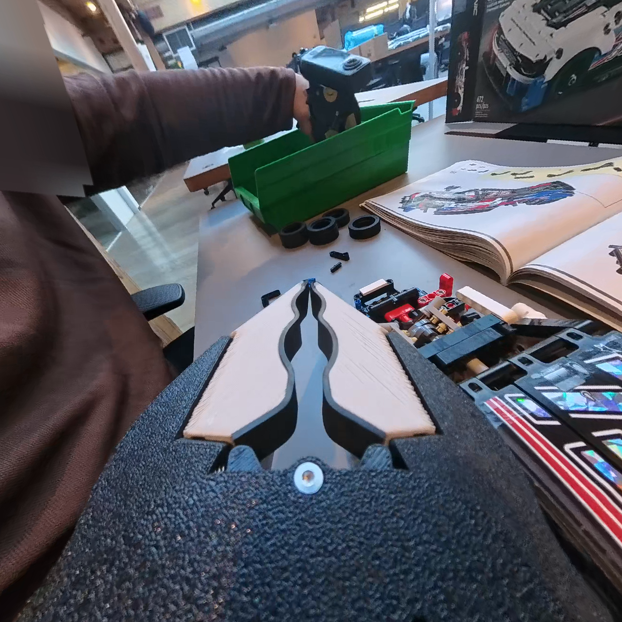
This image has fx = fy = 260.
the dark set box at x=535, y=60 depth:
436mm
depth to the open instruction booklet at x=498, y=208:
263mm
depth of the point at x=453, y=340:
142mm
